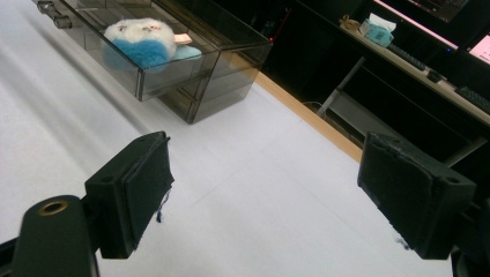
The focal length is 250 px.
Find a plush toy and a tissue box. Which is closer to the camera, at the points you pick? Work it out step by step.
Plush toy: at (143, 37), depth ~ 21.7 cm
Tissue box: at (377, 34), depth ~ 114.6 cm
Depths: 21.7 < 114.6
Answer: plush toy
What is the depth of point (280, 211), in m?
0.275
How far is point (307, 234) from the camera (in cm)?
26.8
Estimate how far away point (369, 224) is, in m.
0.323
